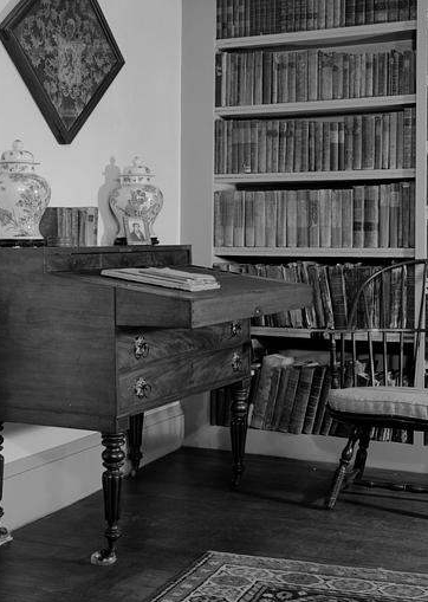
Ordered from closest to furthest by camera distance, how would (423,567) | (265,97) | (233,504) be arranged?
(423,567) < (233,504) < (265,97)

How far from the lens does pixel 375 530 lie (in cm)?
339

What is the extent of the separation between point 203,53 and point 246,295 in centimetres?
185

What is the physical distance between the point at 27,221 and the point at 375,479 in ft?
6.31

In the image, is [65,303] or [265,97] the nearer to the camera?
[65,303]

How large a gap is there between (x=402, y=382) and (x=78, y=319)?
1836 millimetres

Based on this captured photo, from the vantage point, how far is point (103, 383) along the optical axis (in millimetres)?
3026

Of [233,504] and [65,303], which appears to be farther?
[233,504]

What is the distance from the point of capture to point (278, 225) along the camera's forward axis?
14.9ft

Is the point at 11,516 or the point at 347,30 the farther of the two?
the point at 347,30

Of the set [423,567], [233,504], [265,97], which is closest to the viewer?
[423,567]

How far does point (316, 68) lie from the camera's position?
4428mm

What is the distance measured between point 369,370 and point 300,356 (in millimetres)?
528

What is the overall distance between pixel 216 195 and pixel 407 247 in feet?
3.34

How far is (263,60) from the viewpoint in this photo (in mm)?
4545

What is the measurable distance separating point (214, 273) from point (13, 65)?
3.69 feet

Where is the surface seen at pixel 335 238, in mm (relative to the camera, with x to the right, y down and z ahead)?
(589, -304, 4438)

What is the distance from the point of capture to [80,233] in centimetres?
359

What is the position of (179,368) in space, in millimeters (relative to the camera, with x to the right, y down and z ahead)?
(-128, 248, 3403)

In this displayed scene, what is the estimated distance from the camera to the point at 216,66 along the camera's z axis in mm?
4632

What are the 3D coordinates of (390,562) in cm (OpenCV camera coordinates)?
(59, 87, 306)

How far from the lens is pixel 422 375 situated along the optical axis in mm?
4227

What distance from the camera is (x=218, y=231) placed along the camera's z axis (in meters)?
4.67
